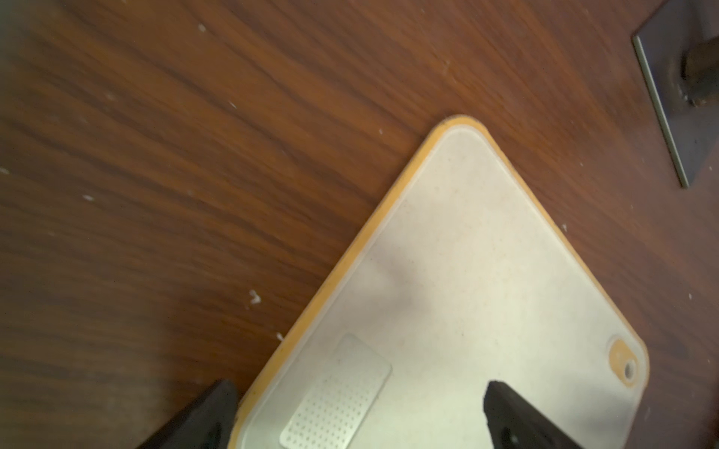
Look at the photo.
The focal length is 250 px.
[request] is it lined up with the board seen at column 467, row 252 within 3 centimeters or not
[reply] Nope
